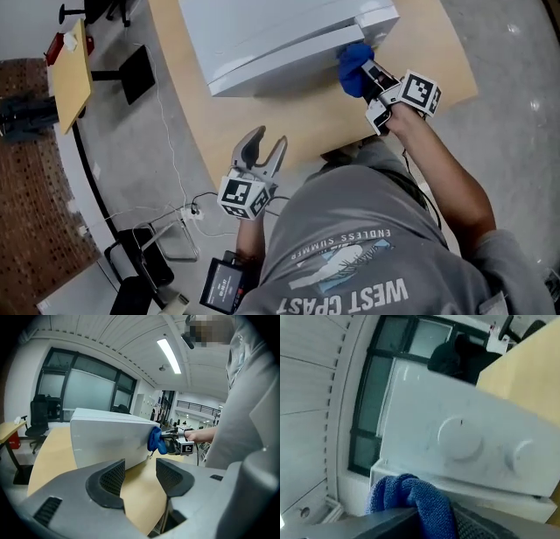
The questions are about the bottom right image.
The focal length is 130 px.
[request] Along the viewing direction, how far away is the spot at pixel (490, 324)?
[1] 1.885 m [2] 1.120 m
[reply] [1]
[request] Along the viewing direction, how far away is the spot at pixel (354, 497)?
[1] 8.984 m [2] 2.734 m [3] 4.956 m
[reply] [2]
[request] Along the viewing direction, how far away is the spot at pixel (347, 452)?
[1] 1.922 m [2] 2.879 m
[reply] [2]
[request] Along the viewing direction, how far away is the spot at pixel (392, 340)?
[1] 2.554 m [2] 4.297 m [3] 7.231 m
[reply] [1]
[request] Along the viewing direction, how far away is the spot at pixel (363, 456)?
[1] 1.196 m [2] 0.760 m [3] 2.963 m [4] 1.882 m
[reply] [3]
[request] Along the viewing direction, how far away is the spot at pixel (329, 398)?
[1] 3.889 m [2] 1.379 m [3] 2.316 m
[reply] [3]
